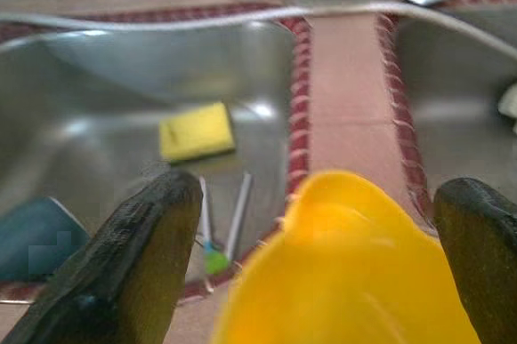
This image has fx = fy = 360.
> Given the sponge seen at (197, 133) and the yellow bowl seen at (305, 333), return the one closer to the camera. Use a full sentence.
Looking at the sponge seen at (197, 133) and the yellow bowl seen at (305, 333), what sits nearer the lens is the yellow bowl.
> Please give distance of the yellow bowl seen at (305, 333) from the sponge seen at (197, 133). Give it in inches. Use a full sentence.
The distance from the yellow bowl seen at (305, 333) to the sponge seen at (197, 133) is 15.2 in.
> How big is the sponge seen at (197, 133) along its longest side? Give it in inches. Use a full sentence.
The physical length of the sponge seen at (197, 133) comes to roughly 3.8 in.
